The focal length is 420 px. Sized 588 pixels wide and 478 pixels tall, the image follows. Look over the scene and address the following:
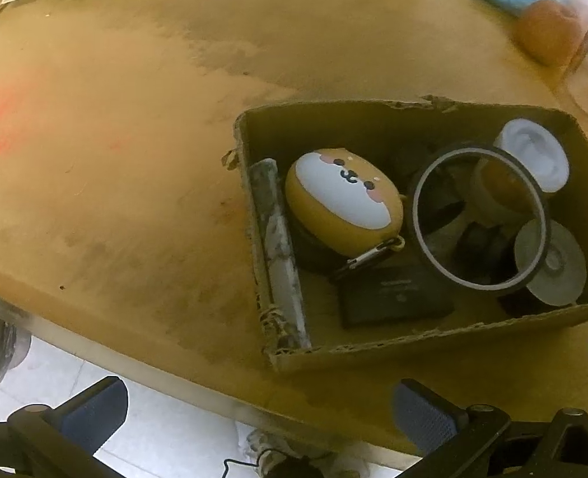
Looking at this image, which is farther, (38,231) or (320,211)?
(38,231)

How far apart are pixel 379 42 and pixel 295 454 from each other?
0.759m

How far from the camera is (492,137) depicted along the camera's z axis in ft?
0.862

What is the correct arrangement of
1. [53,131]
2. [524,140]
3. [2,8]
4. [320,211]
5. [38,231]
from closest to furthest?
[320,211]
[524,140]
[38,231]
[53,131]
[2,8]

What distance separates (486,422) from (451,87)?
32.4cm

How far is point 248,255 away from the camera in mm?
263

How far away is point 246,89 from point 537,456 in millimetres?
315

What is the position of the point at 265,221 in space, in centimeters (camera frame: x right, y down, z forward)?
(-1.6, -1.0, 23.6)

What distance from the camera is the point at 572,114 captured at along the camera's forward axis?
1.115ft

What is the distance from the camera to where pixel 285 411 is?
0.738 feet

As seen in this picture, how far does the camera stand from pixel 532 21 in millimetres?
345

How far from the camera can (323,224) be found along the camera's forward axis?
0.706 feet

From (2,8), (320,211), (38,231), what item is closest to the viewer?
(320,211)

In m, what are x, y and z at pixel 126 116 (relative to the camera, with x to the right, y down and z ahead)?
(-0.131, -0.101, 0.306)

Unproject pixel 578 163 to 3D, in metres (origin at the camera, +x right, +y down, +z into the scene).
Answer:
(0.198, -0.058, 0.238)

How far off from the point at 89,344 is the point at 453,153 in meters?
0.246

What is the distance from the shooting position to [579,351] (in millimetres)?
248

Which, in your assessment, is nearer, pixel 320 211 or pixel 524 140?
pixel 320 211

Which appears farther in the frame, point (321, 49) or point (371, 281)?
point (321, 49)

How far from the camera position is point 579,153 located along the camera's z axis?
0.237 metres

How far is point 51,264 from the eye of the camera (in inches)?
9.94

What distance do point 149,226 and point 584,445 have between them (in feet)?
0.860

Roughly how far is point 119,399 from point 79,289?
0.500ft
